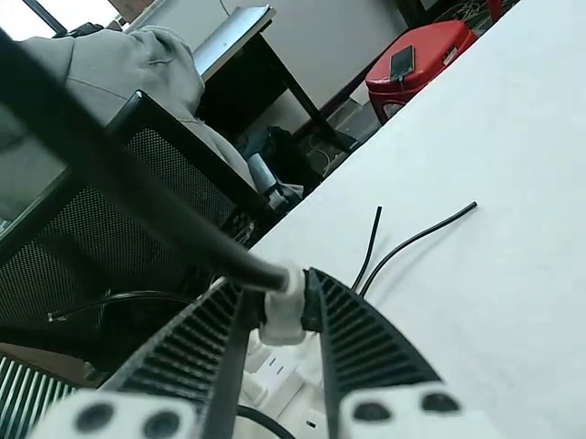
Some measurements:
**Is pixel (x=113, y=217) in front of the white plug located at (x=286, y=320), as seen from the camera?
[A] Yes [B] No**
B

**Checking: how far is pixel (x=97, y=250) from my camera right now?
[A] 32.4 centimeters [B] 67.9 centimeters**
B

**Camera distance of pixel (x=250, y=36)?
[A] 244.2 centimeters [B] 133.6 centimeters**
B

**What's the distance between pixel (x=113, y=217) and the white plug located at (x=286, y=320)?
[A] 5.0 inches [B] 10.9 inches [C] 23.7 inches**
C

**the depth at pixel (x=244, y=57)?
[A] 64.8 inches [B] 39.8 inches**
A

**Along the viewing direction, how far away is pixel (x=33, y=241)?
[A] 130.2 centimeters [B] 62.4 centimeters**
B

